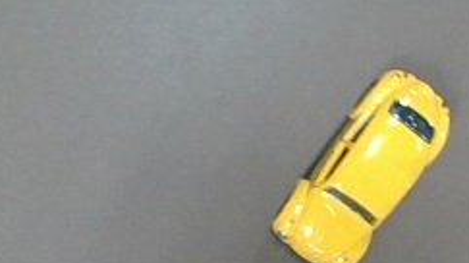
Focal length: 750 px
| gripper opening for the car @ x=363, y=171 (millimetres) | 44 |
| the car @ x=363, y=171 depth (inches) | 14 |
